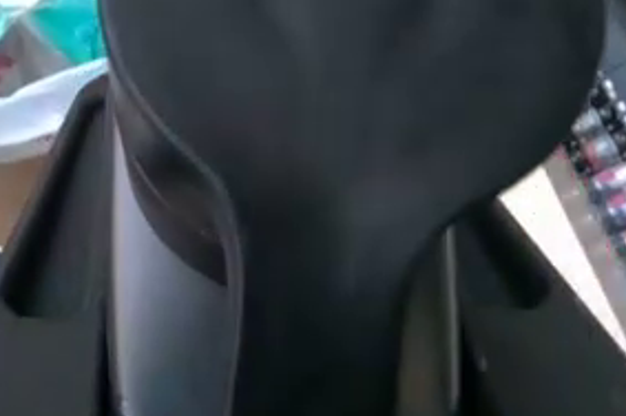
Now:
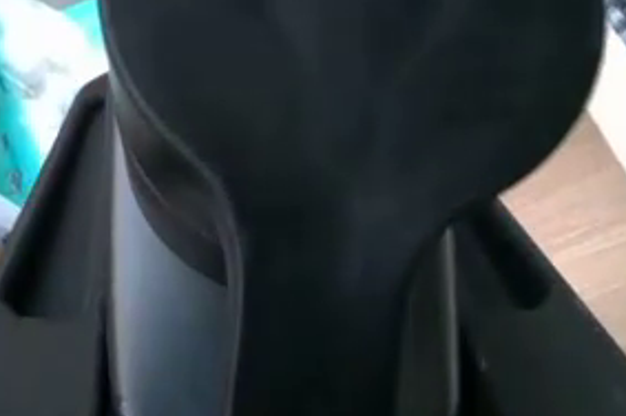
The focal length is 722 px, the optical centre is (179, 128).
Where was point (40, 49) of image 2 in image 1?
out of view
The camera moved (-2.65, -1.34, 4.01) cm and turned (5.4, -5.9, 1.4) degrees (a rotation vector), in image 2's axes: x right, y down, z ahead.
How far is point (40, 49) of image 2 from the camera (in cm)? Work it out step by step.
Match in image 1: out of view, so can't triangulate
Estimated depth ~ 37.7 cm
